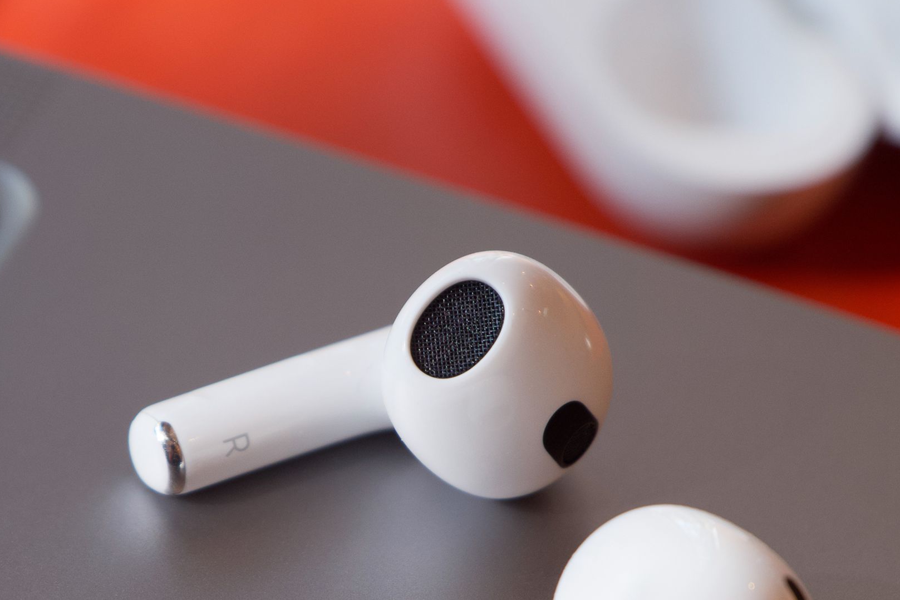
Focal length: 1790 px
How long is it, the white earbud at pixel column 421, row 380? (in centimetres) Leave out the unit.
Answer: 3.0
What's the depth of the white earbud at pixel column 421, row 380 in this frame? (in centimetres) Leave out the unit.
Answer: 11.0
